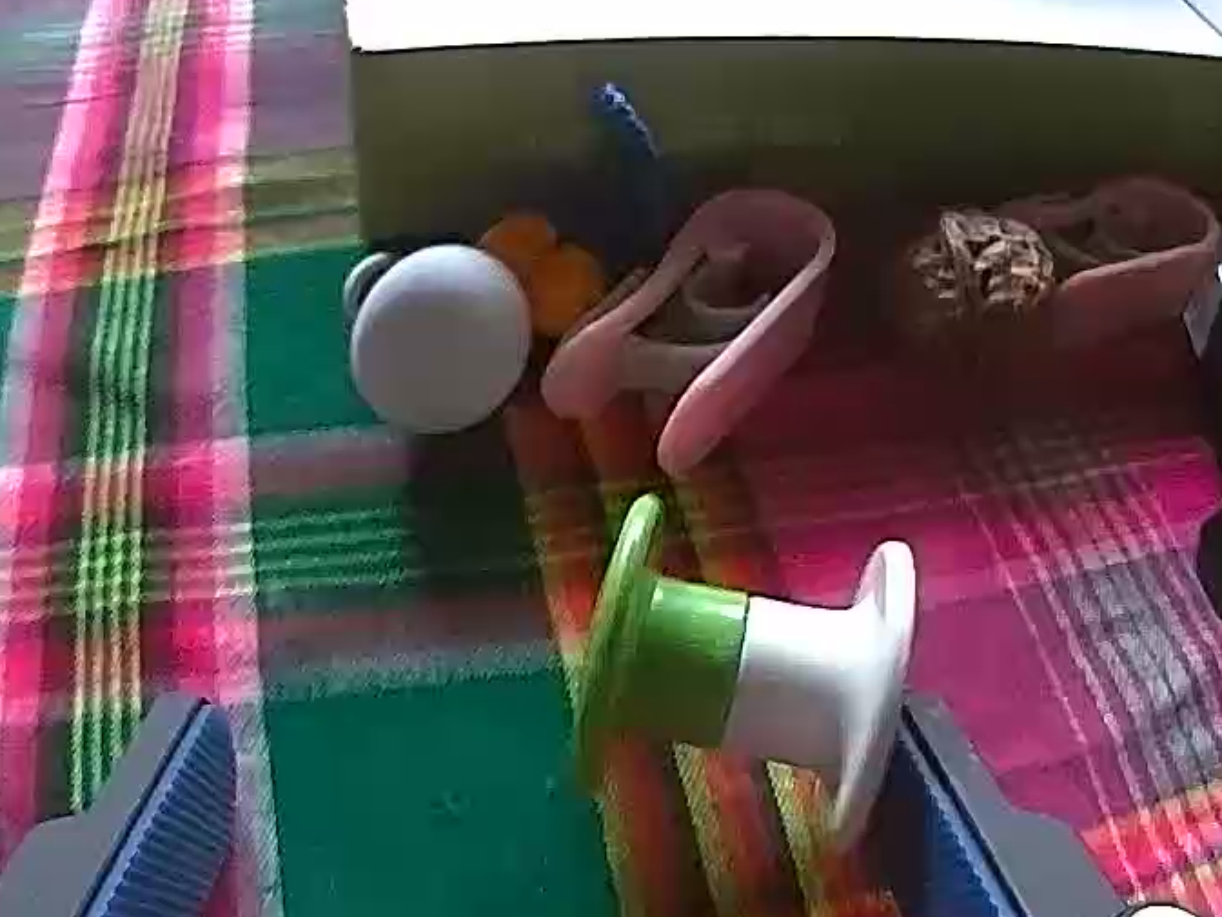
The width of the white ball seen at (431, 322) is 2.4cm.
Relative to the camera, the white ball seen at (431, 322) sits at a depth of 14.5cm.
